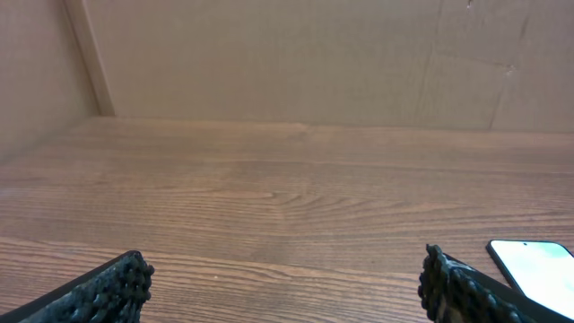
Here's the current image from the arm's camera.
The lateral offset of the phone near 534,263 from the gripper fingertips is 247 mm right.
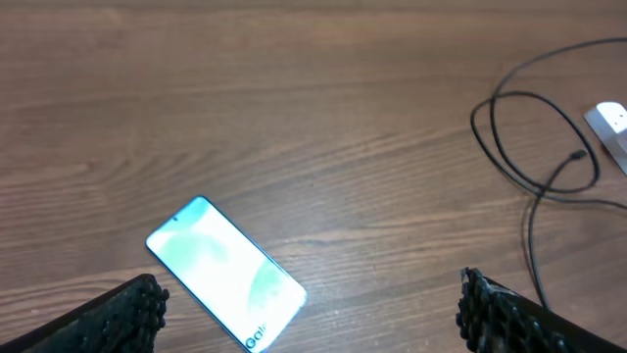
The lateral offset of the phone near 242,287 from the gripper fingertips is 70 mm left.
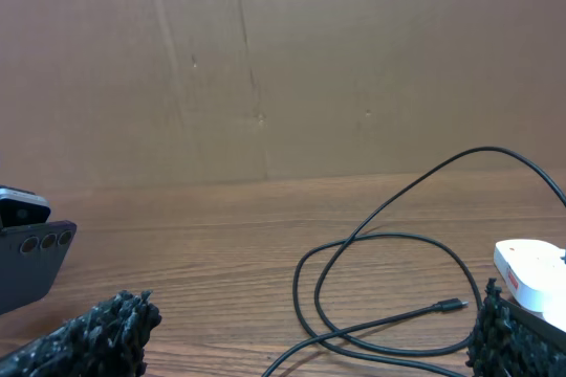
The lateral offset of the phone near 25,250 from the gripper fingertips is 222 mm left.
